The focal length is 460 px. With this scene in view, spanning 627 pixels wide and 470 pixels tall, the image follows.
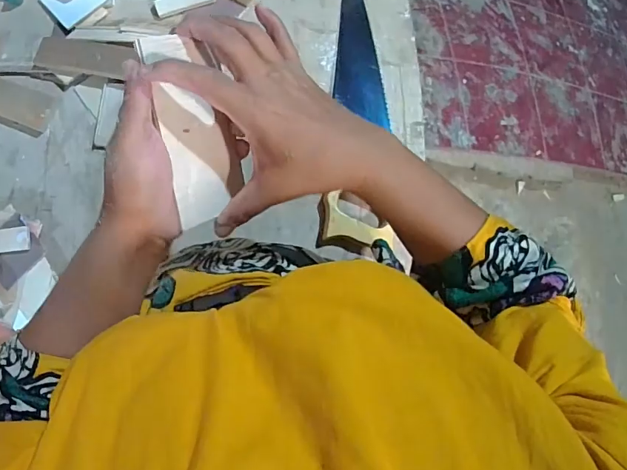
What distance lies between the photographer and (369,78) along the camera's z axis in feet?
2.058

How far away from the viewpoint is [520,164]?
139.5 centimetres

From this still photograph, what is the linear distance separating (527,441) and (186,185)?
25.7 centimetres

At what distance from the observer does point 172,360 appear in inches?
9.49

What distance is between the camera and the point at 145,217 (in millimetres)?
270

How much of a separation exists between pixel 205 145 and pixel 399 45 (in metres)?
0.464

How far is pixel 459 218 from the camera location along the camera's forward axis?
34.0 centimetres

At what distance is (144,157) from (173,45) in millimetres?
85

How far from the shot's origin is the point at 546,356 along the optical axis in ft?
0.840

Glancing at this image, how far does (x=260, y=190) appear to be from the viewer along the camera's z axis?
31.1 centimetres

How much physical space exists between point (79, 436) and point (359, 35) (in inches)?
24.78

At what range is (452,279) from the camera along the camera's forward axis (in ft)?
1.128

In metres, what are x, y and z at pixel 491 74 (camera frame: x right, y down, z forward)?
(0.613, -0.531, 1.366)

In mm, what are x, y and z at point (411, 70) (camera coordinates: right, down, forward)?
(159, -248, 652)

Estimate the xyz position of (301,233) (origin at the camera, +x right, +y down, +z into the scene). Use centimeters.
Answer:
(-1.5, -0.1, 59.2)

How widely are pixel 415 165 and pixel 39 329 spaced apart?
29.8 cm

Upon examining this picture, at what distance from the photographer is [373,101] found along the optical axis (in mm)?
623
